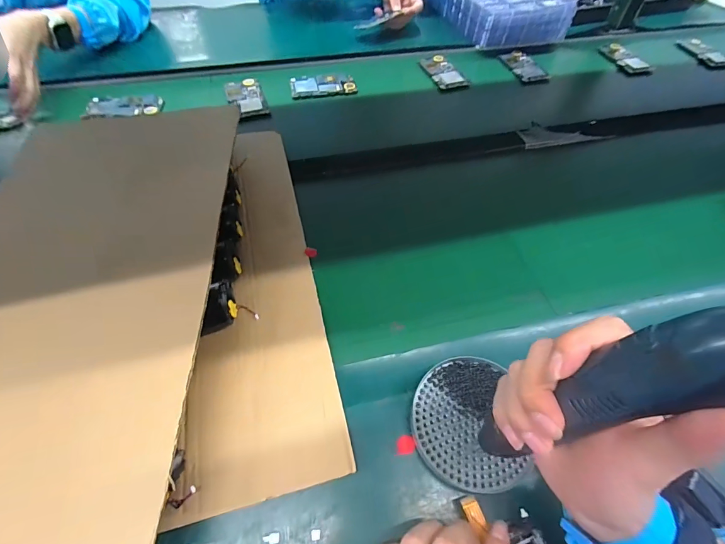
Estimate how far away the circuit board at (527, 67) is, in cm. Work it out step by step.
Endpoints: (498, 56), (549, 79)
Real span ≈ 11.8 cm
Apparent span = √((549 - 498)² + (79 - 56)²) = 56 px
Focal length ≈ 360 px
Distance = focal length · real span / apparent span = 360 · 11.8 / 56 = 75.9 cm
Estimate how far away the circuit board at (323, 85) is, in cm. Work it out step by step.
Endpoints: (290, 88), (355, 83)
Real span ≈ 12.7 cm
Apparent span = √((355 - 290)² + (88 - 83)²) = 65 px
Distance = focal length · real span / apparent span = 360 · 12.7 / 65 = 70.3 cm
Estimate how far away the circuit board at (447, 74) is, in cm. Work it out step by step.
Endpoints: (419, 62), (468, 86)
Real span ≈ 11.2 cm
Apparent span = √((468 - 419)² + (86 - 62)²) = 55 px
Distance = focal length · real span / apparent span = 360 · 11.2 / 55 = 73.3 cm
